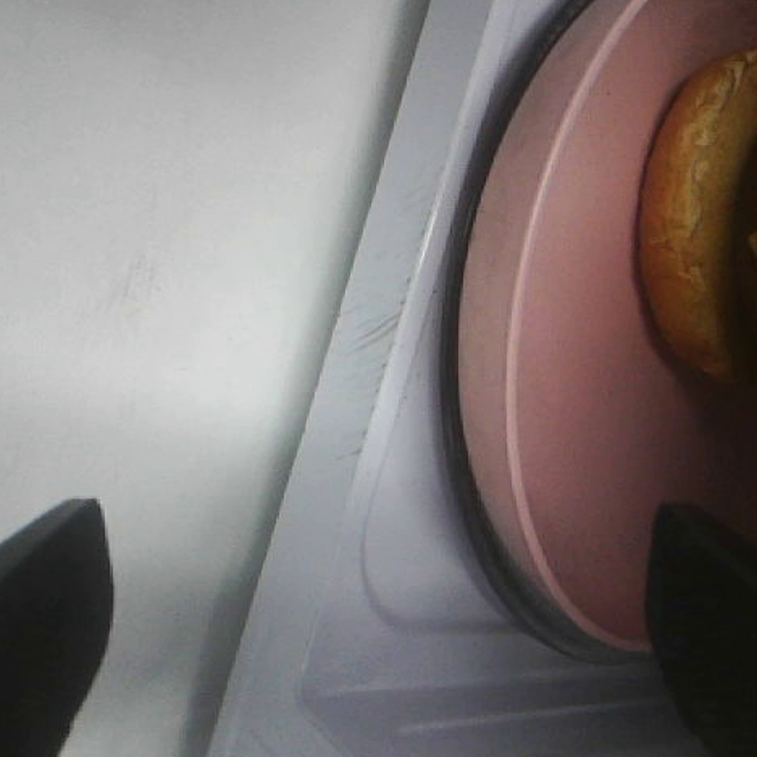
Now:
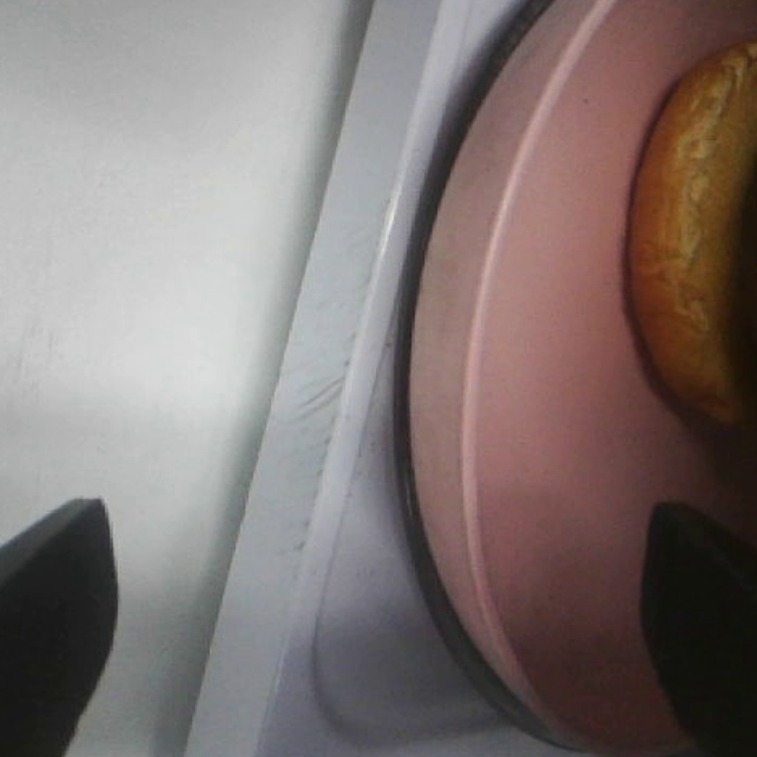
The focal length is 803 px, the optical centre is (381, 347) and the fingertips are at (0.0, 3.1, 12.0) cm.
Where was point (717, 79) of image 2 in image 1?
[718, 80]
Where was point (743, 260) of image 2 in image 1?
[736, 234]
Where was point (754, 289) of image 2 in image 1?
[744, 259]
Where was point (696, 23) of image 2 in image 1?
[704, 31]
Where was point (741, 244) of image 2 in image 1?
[735, 219]
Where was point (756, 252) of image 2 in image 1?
[747, 226]
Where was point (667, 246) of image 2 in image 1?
[672, 218]
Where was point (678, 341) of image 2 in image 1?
[679, 300]
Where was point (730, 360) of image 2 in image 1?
[721, 322]
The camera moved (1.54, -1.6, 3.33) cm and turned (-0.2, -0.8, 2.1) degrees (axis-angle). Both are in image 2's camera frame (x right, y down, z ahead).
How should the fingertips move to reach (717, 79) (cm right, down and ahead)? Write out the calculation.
Same point in image 1: (718, 80)
Lens distortion: small
Without the rotation = (718, 80) rotated by (0.2, 0.8, -2.1) degrees = (722, 63)
Disparity in y = 63 - 79 = -16 px
Pixels from centre = 63 - 347 = -284 px
Depth = (focal length * move down - pixels from centre * move ahead) / disparity = (803 * (-1.6) - (-284) * 3.33) / (-16) = (-1284.8 - (-945.72)) / (-16) = -339.08 / (-16) = 21.2 cm
Right of the camera ≈ 8.7 cm
Down from the camera ≈ -7.0 cm
From the fingertips = (right, down, depth) - fingertips = (8.7, -7.0, 21.2) - (0.0, 3.1, 12.0) = (8.7, -10.1, 9.2) cm
Between the fingers? no
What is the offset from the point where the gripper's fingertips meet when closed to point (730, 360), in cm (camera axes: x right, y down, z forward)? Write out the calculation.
Same point in image 1: (721, 322)
Lens distortion: small
Without the rotation = (721, 322) rotated by (0.2, 0.8, -2.1) degrees = (733, 306)
Disparity in y = 306 - 360 = -54 px
Pixels from centre = 306 - 347 = -41 px
Depth = (focal length * move down - pixels from centre * move ahead) / disparity = (803 * (-1.6) - (-41) * 3.33) / (-54) = (-1284.8 - (-136.53)) / (-54) = -1148.27 / (-54) = 21.3 cm
Right of the camera = (x - centre x) * depth / focal length = (730 - 381) * 21.3 / 803 = 9.3 cm
Down from the camera = (y - centre y) * depth / focal length = (360 - 347) * 21.3 / 803 = 0.3 cm
From the fingertips = (right, down, depth) - fingertips = (9.3, 0.3, 21.3) - (0.0, 3.1, 12.0) = (9.3, -2.8, 9.3) cm
Between the fingers? no
